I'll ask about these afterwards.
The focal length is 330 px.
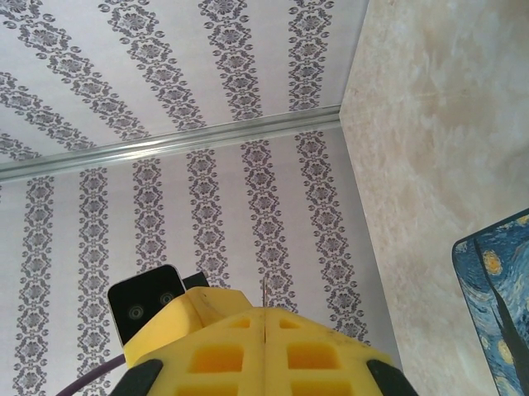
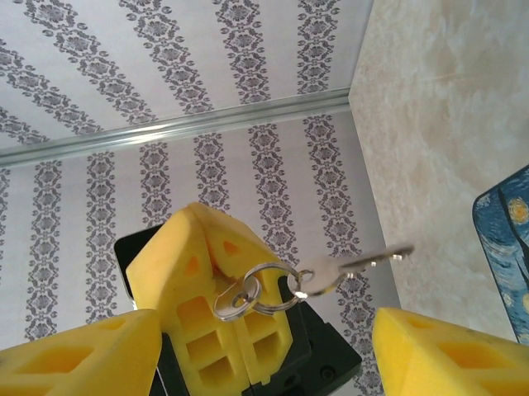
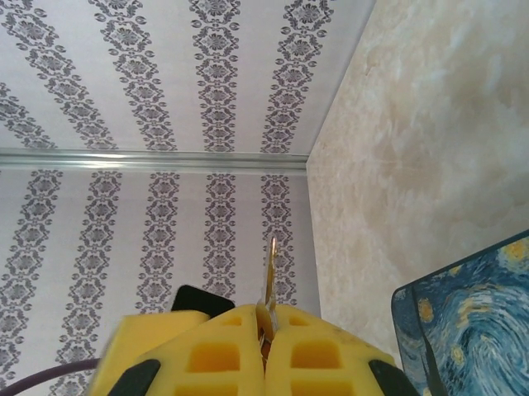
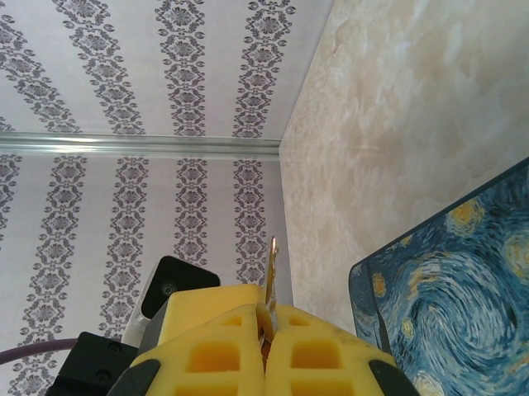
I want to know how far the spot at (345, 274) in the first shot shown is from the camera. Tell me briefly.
It's about 69.2 cm away.
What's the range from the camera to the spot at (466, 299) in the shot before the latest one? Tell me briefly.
The spot at (466, 299) in the shot before the latest one sits about 14.4 cm away.
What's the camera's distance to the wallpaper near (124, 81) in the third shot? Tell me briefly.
About 57.2 cm from the camera.
